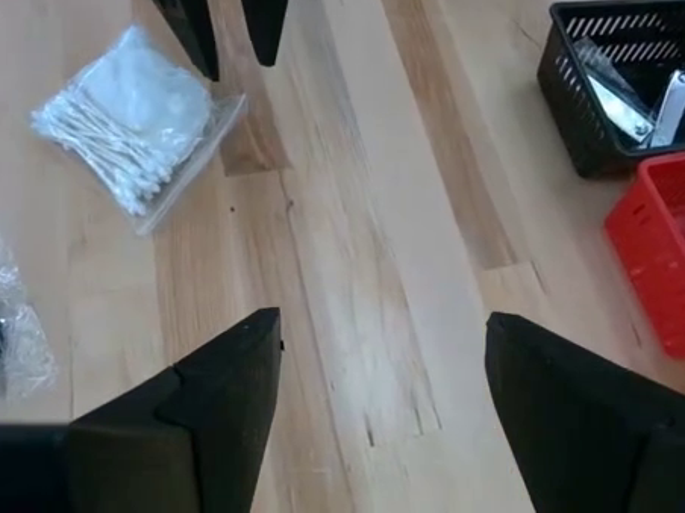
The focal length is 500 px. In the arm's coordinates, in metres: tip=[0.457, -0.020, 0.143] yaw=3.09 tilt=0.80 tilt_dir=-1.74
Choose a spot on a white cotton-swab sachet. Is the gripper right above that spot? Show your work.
White cotton-swab sachet: at (135, 117)
Going straight down, the gripper lands at: (321, 406)
Error right in the picture ≈ -0.111 m
Error up in the picture ≈ 0.150 m
Picture right, in the arm's axes = (cos(yaw), sin(yaw)) = (cos(3.09), sin(3.09)) = (-0.999, 0.052)
Picture up, in the arm's axes = (-sin(yaw), cos(yaw)) = (-0.052, -0.999)
Move = error right * picture right + error up * picture up = -0.111 * (-0.999, 0.052) + 0.150 * (-0.052, -0.999) = (0.103, -0.156) m
Target = tip + move = (0.457, -0.020) + (0.103, -0.156) = (0.560, -0.176) m
Distance to move = sqrt(0.103^2 + (-0.156)^2) = 0.187 m
Lined up (within 0.02 m)? 0.187 >= 0.02, so no
